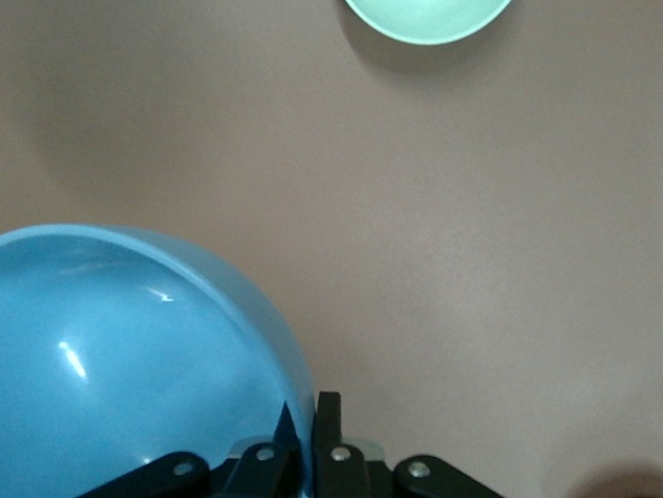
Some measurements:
lens-to-spot at (187, 29) distance:
351 mm
the spot at (509, 163) camera distance:
384 mm
farther from viewpoint the spot at (614, 151) vs the spot at (146, 422):
The spot at (614, 151)
the spot at (306, 299) camera range:
416 mm
distance camera to the spot at (145, 412):
195 mm
